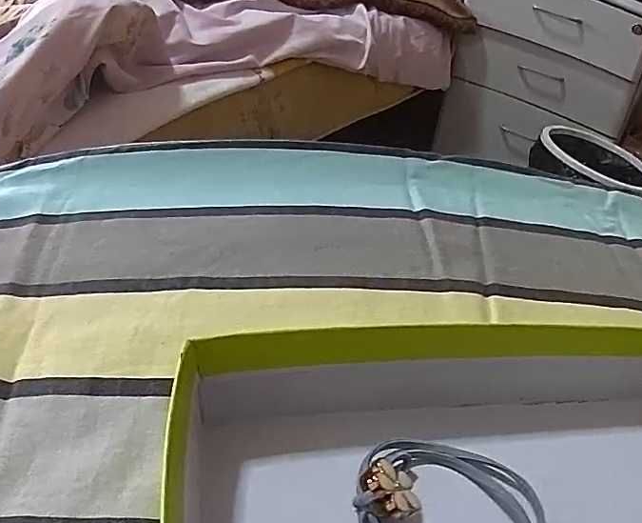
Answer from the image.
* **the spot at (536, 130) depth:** 1.21 m
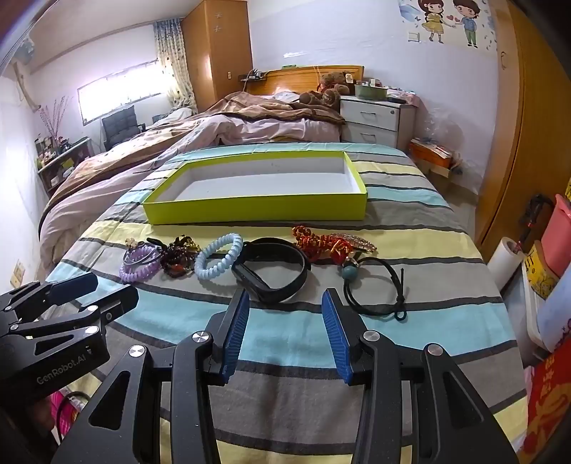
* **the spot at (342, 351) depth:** 0.08 m
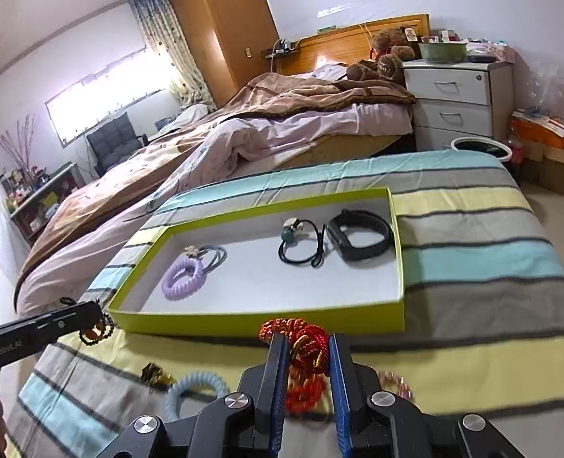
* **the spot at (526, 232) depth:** 0.21 m
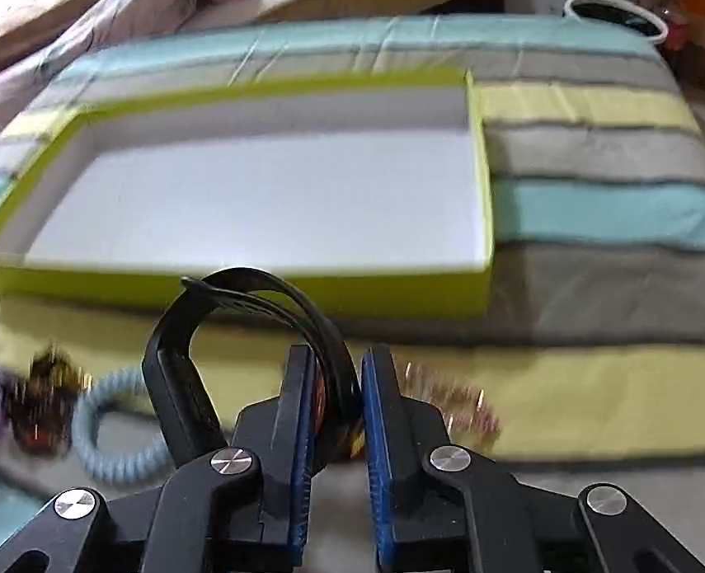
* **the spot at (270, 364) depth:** 0.21 m
